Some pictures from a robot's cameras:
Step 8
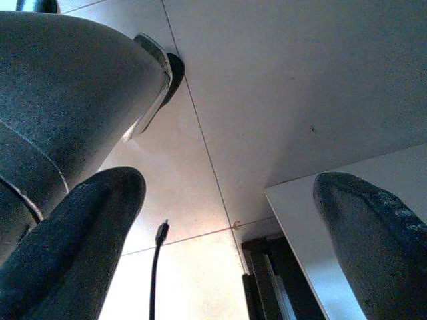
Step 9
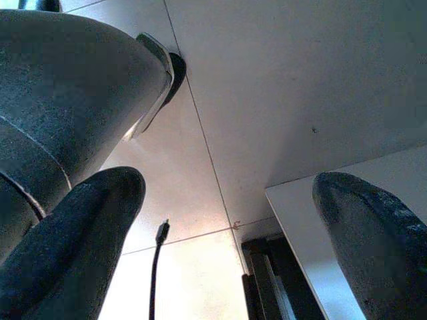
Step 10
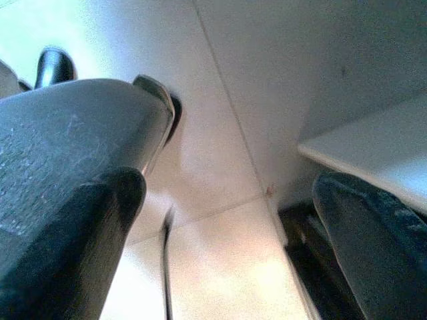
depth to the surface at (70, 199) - 6.8 centimetres.
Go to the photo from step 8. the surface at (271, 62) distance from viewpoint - 56.5 centimetres.
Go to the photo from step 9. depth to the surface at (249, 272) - 71.3 centimetres.
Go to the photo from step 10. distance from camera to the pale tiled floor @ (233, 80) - 58.2 centimetres.
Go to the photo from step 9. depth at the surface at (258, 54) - 55.8 centimetres.
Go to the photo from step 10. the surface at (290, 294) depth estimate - 72.0 centimetres.
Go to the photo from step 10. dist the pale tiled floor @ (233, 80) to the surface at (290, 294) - 57.5 centimetres.
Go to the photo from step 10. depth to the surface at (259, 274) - 70.5 centimetres.
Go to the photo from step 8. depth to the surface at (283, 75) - 57.5 centimetres.
